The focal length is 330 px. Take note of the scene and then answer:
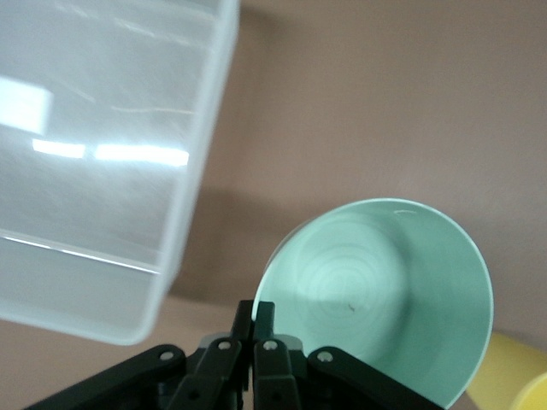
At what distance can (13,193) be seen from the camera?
0.871 ft

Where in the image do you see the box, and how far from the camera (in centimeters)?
(102, 154), 26.8 centimeters

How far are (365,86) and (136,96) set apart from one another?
0.19 metres

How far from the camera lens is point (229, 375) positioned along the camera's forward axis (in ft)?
0.32

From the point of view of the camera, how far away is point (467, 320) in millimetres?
168

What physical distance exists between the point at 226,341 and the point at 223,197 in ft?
0.56

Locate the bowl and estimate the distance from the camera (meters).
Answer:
(385, 299), 0.206 meters

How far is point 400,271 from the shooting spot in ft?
0.67

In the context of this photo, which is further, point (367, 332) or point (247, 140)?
point (247, 140)

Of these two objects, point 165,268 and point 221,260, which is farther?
point 221,260

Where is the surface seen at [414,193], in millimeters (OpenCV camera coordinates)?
(120, -13, 288)

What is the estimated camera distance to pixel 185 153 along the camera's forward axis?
0.27 metres

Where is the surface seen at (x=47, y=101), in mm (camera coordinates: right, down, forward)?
(-183, -86, 262)

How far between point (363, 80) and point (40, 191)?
0.924ft

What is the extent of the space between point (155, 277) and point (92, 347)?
0.08m

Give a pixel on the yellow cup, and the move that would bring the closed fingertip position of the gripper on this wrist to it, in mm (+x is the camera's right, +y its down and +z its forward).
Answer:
(513, 384), offset (176, 61, 66)

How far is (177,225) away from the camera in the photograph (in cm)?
18.4

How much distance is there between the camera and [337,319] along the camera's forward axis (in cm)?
20.6

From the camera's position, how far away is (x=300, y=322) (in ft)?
0.66
